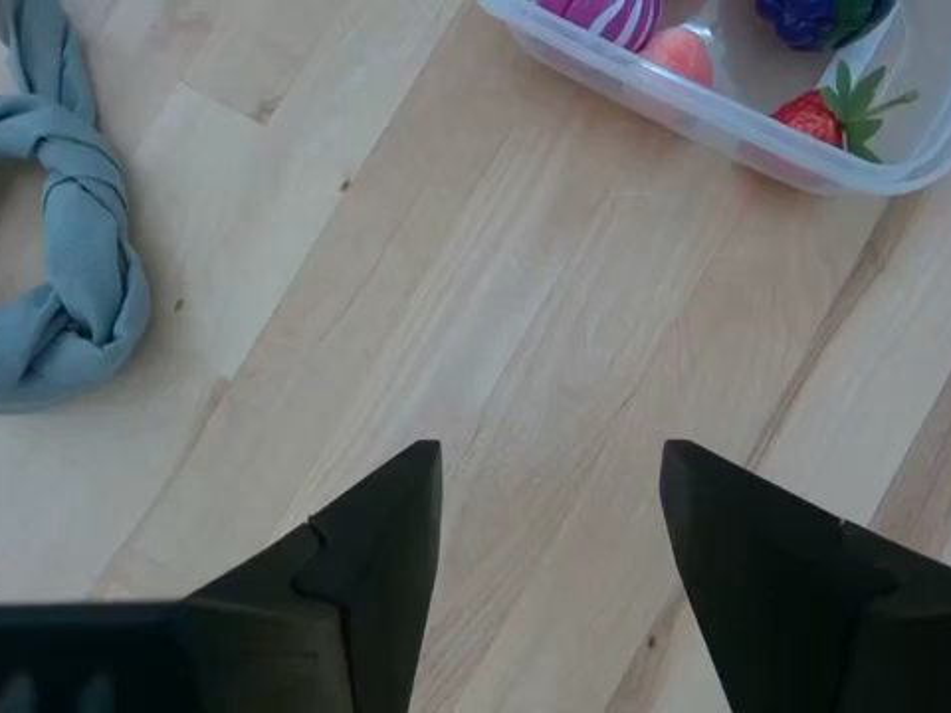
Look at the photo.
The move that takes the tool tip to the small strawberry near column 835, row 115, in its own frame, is 0.102 meters right, 0.060 meters up and 0.132 meters forward.
